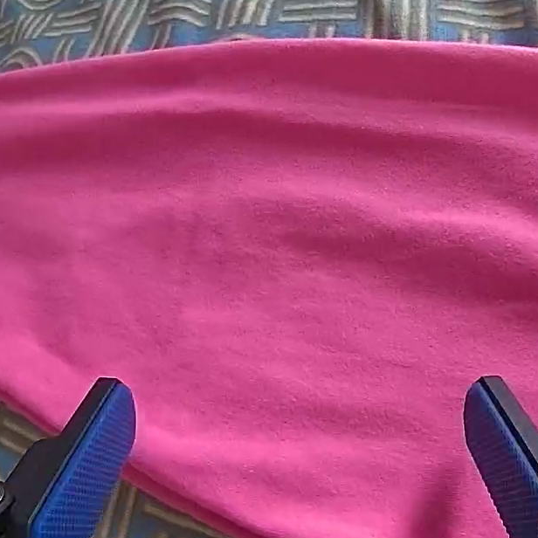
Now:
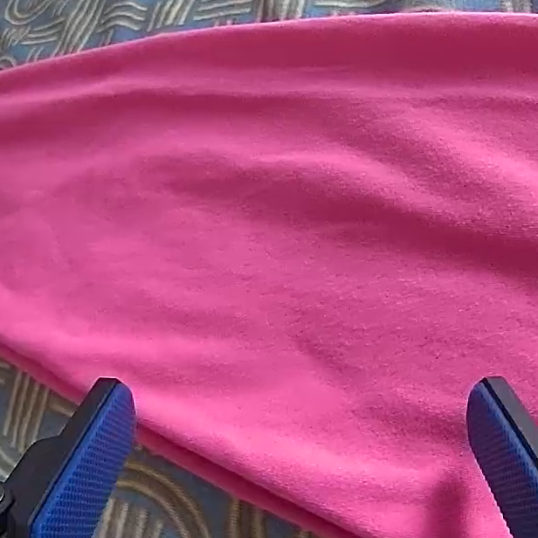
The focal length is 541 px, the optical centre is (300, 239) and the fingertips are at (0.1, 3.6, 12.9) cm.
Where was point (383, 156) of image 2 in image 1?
out of view
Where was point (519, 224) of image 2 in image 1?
out of view
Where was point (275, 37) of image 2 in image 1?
[409, 60]
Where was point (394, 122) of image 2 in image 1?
out of view
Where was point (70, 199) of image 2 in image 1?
[140, 246]
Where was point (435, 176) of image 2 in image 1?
out of view
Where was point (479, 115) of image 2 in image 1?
out of view
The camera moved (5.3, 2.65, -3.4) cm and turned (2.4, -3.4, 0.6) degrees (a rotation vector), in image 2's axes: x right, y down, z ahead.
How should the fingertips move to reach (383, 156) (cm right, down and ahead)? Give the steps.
Same point in image 1: out of view, so can't triangulate
Depth ≈ 16.0 cm
Right of the camera = (x − centre x) × depth ÷ focal length = (383 − 300) × 16.0 ÷ 541 = 2.5 cm
Down from the camera = (y − centre y) × depth ÷ focal length = (156 − 239) × 16.0 ÷ 541 = -2.5 cm
Offset = (right, down, depth) − fingertips = (2.5, -2.5, 16.0) − (0.1, 3.6, 12.9) = (2.4, -6.1, 3.1) cm
Between the fingers? no
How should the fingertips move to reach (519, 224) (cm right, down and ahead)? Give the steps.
Same point in image 1: out of view, so can't triangulate
Depth ≈ 13.5 cm
Right of the camera ≈ 5.8 cm
Down from the camera ≈ -0.4 cm
Offset = (right, down, depth) − fingertips = (5.8, -0.4, 13.5) − (0.1, 3.6, 12.9) = (5.7, -4.0, 0.6) cm
Between the fingers? no
